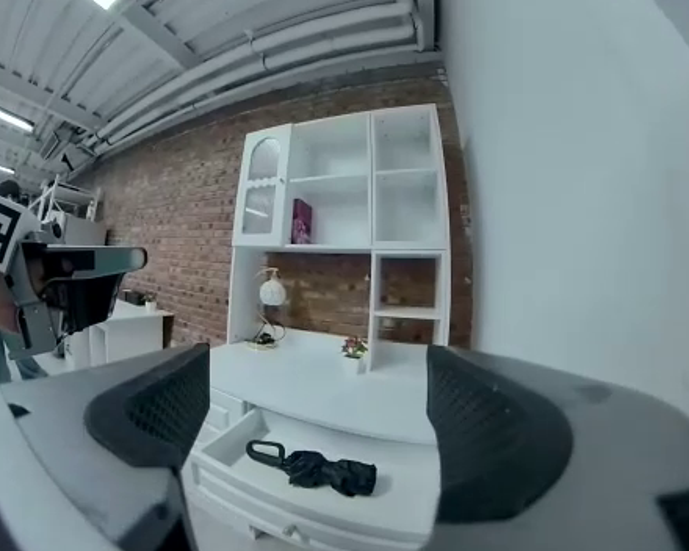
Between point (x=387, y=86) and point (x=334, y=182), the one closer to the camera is point (x=334, y=182).
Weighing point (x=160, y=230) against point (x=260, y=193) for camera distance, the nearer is point (x=260, y=193).
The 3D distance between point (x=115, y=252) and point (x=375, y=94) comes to one hundred sixty-seven centimetres.
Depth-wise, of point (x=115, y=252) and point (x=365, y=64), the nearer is point (x=115, y=252).
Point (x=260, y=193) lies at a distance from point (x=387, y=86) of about one hundred eleven centimetres.
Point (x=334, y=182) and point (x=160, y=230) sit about one hundred seventy-nine centimetres from each other.
